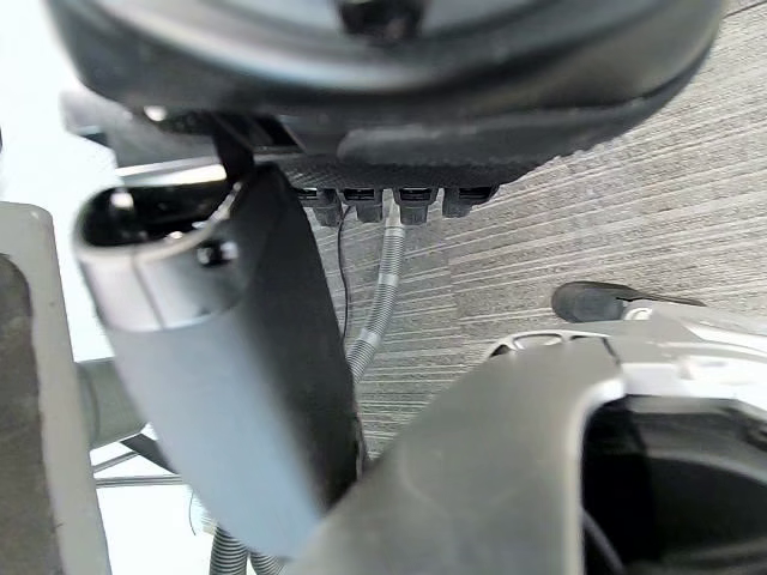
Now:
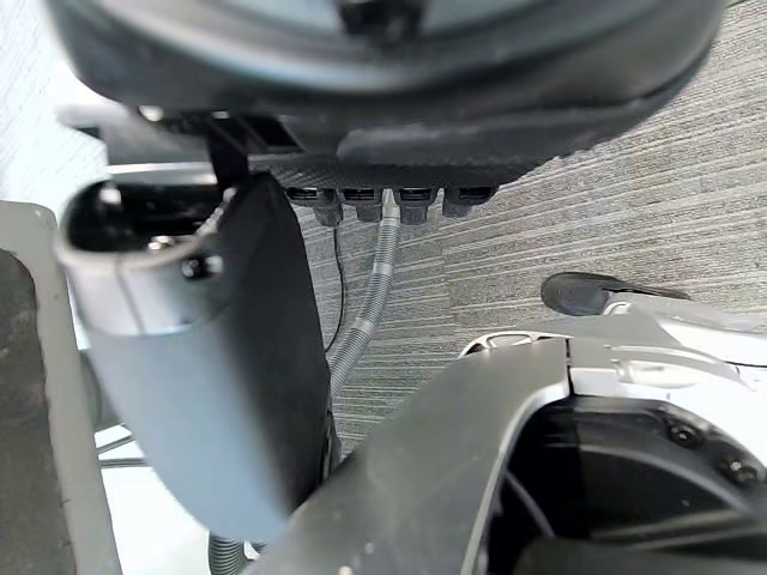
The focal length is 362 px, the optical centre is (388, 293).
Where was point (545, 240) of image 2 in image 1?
[555, 248]
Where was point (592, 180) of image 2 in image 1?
[601, 188]
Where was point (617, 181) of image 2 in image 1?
[627, 189]
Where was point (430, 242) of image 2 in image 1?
[436, 252]
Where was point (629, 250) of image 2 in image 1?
[642, 259]
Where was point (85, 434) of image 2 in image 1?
[81, 451]
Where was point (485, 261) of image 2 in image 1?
[493, 271]
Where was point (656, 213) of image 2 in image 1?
[668, 221]
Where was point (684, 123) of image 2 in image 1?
[694, 130]
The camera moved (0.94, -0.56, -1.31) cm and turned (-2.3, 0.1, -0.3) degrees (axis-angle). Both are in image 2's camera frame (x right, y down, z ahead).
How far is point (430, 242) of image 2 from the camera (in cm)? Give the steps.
Same point in image 1: (436, 252)
Lens distortion: small
Without the rotation = (436, 252) rotated by (2.3, -0.1, 0.3) degrees = (436, 237)
Parallax in x = 436 - 430 = 6 px, too small to triangulate
Depth by eye ≈ 69.9 cm
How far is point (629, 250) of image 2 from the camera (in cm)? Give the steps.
Same point in image 1: (642, 259)
Lens distortion: small
Without the rotation = (642, 259) rotated by (2.3, -0.1, 0.3) degrees = (642, 246)
Parallax in x = 642 - 629 = 13 px
Pixels from centre = 642 - 388 = 254 px
Depth = (focal length × move right - pixels from centre × move ahead) / parallax = (362 × 0.94 - 254 × (-1.31)) / 13 = (340.28 - (-332.74)) / 13 = 673.02 / 13 = 51.8 cm
